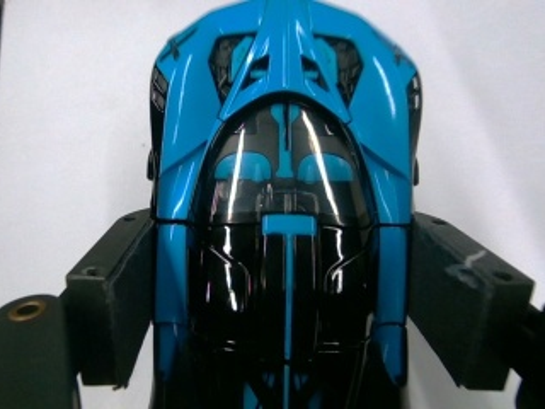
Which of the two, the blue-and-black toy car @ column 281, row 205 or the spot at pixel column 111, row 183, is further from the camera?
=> The spot at pixel column 111, row 183 sits farther back.
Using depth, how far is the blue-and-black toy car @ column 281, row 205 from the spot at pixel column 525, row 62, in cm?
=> The distance is about 15.6 centimetres.
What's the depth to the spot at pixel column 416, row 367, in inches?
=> Roughly 4.7 inches.
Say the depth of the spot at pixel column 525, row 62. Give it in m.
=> That's 0.170 metres.
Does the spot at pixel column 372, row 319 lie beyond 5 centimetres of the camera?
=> Yep.
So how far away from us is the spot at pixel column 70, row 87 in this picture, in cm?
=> 16.2 centimetres from the camera.
